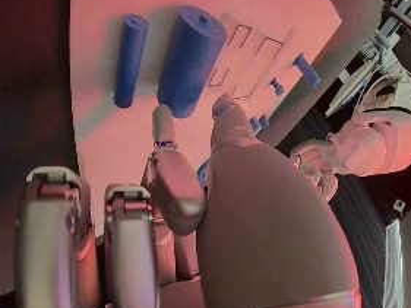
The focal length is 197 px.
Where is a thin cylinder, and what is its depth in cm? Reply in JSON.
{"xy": [129, 57], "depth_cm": 9.9}
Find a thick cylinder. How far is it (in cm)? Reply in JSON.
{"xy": [190, 57], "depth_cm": 11.0}
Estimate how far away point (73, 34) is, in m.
0.08
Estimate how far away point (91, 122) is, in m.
0.13
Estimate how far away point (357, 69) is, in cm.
132.3
